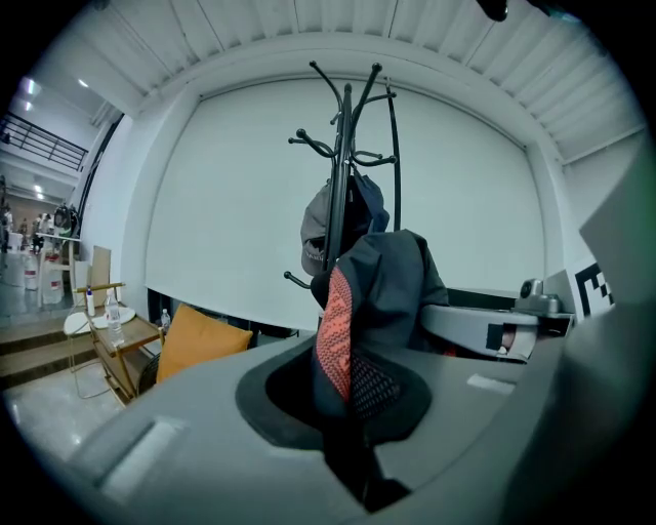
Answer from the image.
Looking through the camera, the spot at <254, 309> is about 72.9 cm away.
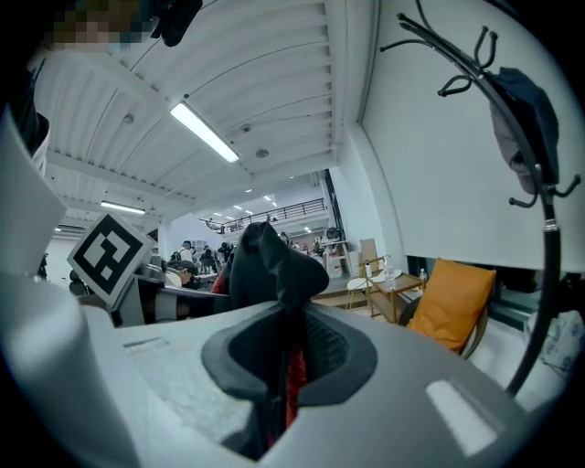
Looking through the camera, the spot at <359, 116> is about 140.4 cm away.
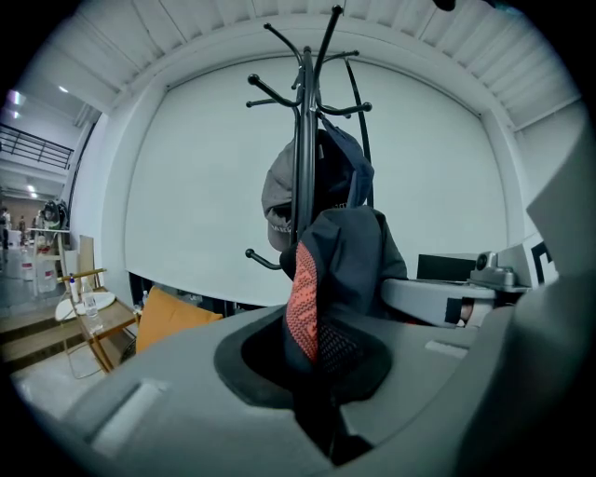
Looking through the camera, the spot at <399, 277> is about 12.9 cm away.
